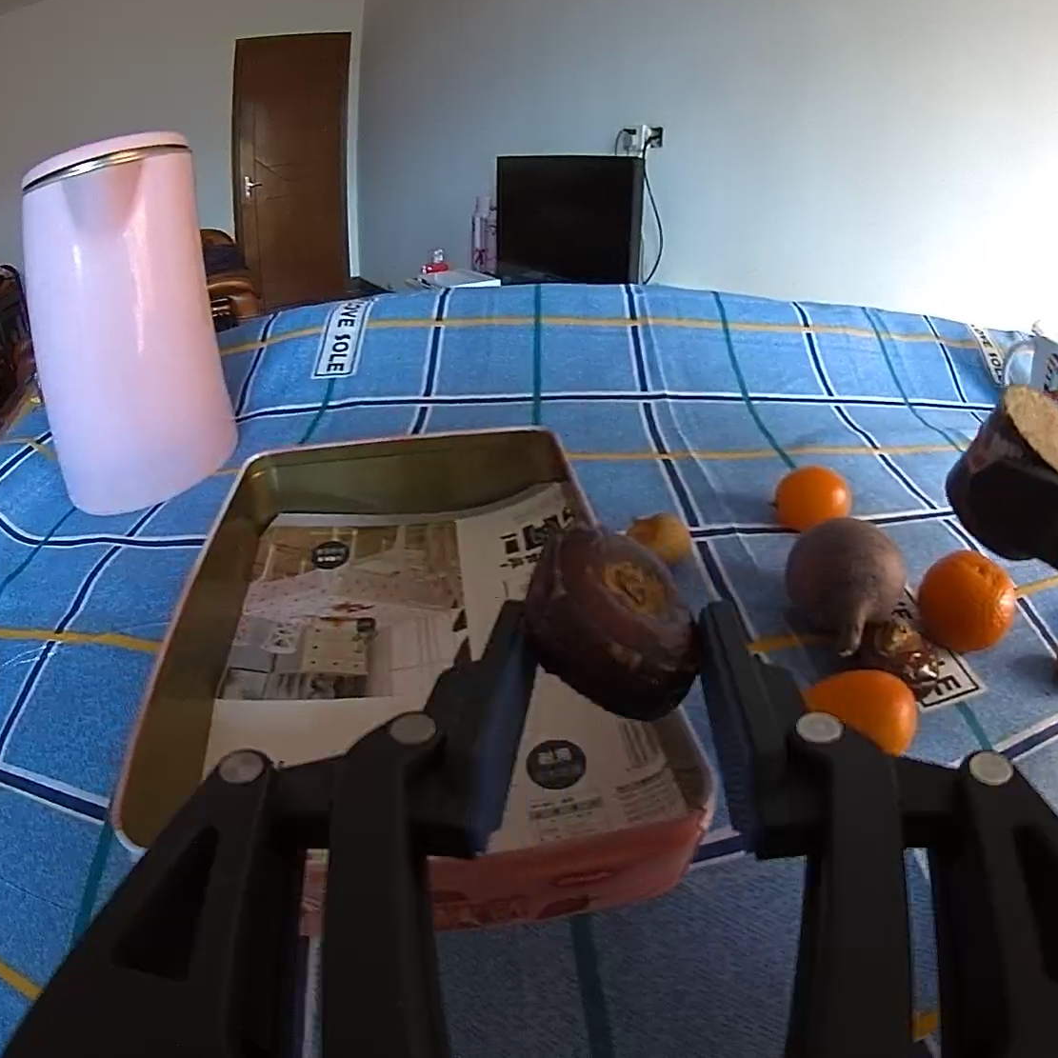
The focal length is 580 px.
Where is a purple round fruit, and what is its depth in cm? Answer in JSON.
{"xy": [843, 571], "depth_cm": 20.6}
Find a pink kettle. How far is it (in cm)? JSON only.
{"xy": [124, 334], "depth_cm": 23.0}
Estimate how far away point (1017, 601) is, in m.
0.24
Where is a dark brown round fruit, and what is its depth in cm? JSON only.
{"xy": [608, 626], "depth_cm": 10.1}
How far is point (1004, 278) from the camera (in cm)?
103.4
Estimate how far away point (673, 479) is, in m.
0.33
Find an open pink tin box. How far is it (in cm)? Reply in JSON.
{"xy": [186, 630], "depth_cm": 14.7}
